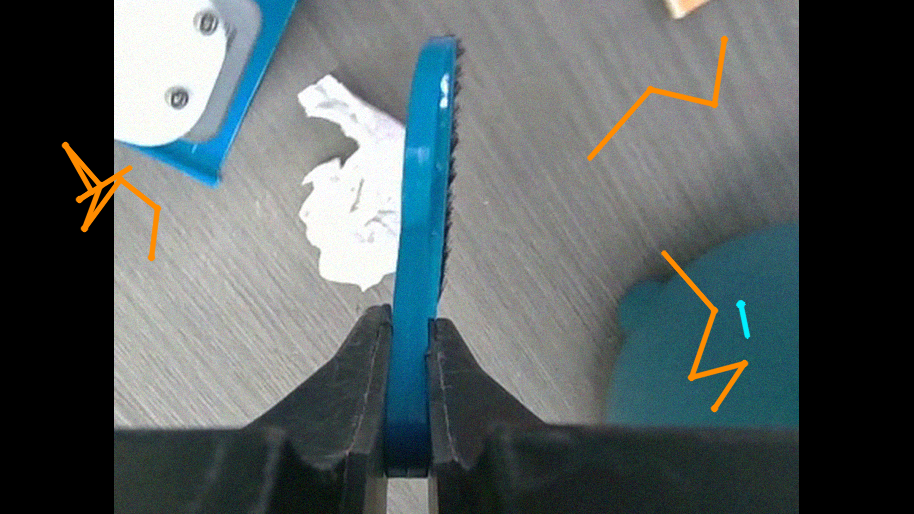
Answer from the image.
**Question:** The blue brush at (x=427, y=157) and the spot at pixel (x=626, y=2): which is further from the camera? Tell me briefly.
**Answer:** The spot at pixel (x=626, y=2), it's more distant.

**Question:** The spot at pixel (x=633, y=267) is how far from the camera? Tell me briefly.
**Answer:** Its depth is about 0.343 meters.

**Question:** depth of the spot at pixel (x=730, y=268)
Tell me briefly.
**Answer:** Estimated at 0.287 meters.

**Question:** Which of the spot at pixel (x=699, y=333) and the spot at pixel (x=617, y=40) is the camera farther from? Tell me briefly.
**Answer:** The spot at pixel (x=617, y=40), by depth.

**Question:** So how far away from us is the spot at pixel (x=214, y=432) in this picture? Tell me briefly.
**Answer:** 0.034 meters.

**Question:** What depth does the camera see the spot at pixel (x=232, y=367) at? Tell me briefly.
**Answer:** Approximately 0.318 meters.

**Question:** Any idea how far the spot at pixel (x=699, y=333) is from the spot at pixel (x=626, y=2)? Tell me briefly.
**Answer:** approx 0.164 meters

